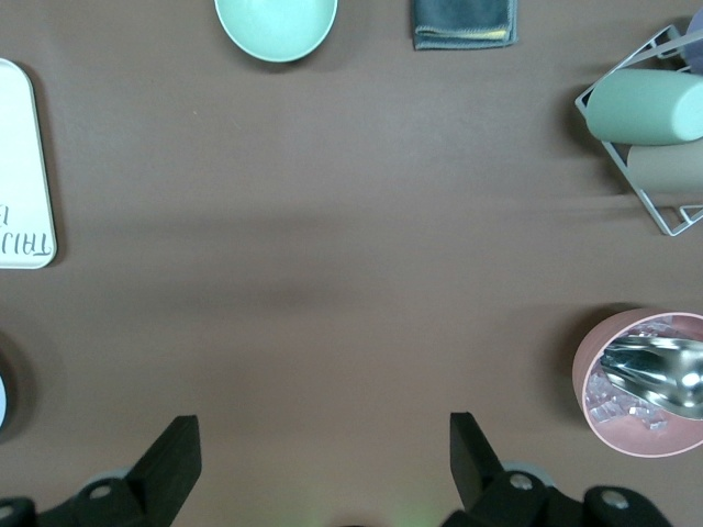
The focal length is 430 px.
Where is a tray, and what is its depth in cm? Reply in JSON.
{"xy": [28, 240], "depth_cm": 57.8}
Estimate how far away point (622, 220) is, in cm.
56.4
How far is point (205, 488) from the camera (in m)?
0.669
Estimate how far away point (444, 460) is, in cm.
65.2
